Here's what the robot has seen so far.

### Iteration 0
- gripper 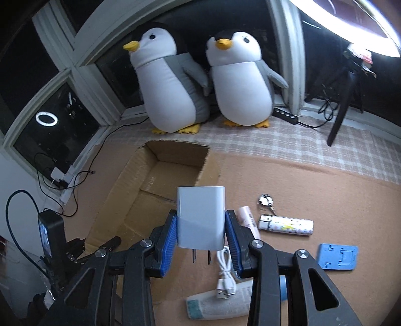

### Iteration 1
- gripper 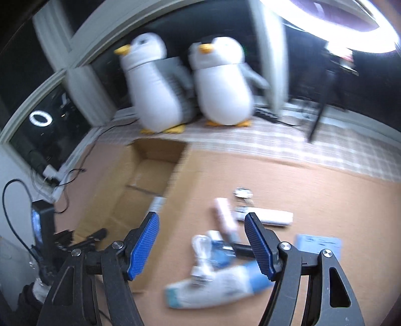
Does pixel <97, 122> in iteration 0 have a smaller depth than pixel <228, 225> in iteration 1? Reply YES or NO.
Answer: NO
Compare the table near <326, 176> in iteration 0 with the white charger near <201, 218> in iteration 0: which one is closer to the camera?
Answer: white charger
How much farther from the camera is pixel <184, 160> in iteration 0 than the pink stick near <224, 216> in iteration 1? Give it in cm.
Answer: 9.1
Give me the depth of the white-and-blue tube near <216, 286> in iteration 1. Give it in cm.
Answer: 15.0
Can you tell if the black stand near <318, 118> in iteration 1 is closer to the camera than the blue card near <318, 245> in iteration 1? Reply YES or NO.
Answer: NO
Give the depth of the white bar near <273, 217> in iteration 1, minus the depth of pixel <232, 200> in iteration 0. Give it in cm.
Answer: -4.4
